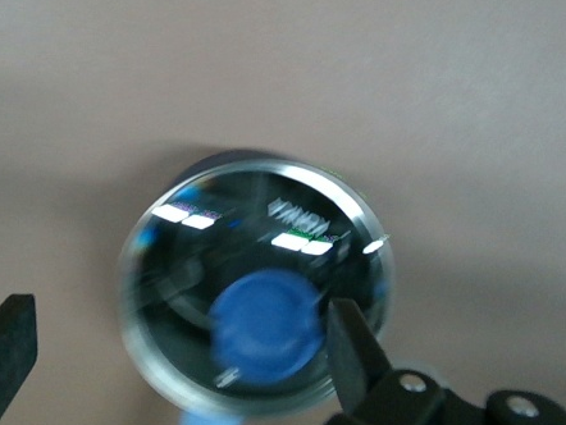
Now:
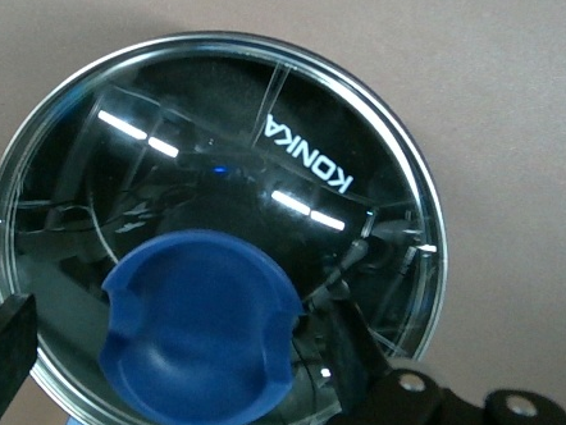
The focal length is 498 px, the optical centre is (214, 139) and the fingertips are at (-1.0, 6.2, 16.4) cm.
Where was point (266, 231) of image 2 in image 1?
[285, 264]
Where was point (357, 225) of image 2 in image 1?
[335, 249]
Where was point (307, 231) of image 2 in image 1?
[307, 260]
